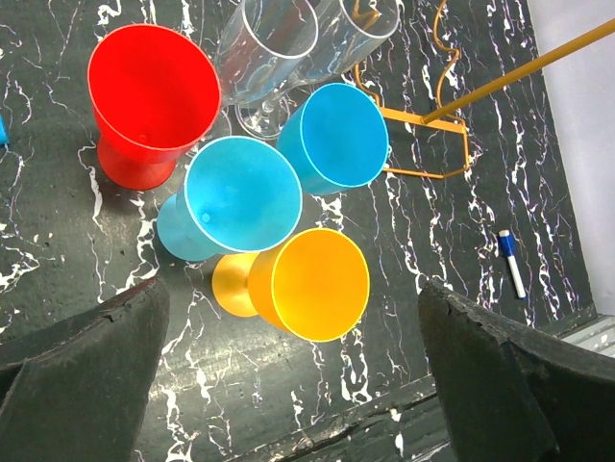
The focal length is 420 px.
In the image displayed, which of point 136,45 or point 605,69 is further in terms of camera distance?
point 605,69

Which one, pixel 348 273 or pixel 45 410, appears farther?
pixel 348 273

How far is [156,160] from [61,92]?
0.178m

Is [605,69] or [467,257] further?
[605,69]

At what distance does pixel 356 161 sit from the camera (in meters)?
0.374

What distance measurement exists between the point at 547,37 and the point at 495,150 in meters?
0.286

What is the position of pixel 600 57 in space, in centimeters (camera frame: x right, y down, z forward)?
(49.8, -29.5, 71.1)

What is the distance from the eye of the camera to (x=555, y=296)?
27.28 inches

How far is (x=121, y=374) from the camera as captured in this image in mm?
106

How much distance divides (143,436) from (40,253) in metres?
0.195

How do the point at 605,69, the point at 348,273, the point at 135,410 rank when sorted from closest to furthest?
the point at 135,410 < the point at 348,273 < the point at 605,69

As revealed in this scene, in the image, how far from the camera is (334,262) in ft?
1.133

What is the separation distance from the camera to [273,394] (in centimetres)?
44.9

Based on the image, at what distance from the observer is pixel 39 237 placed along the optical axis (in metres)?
0.366

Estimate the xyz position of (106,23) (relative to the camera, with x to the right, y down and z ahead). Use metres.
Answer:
(-0.204, -0.209, 0.414)

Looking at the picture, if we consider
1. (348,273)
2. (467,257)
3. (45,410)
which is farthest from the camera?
(467,257)

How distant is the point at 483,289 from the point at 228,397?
402mm

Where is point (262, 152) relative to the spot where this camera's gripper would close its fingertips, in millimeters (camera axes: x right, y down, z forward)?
(-28, -77, 157)

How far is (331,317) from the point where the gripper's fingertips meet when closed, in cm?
19.3

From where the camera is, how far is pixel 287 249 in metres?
0.358

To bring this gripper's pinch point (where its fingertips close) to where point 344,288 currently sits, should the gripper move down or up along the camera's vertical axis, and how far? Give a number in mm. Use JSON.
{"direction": "down", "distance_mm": 28}

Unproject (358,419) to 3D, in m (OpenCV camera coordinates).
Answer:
(0.062, 0.227, 0.498)

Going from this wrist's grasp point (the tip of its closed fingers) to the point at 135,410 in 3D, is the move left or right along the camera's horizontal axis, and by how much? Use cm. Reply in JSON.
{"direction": "left", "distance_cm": 4.4}

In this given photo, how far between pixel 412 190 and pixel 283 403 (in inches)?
12.72

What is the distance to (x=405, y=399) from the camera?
53.4 centimetres

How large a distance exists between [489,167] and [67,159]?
0.578m

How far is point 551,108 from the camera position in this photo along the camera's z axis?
0.750 meters
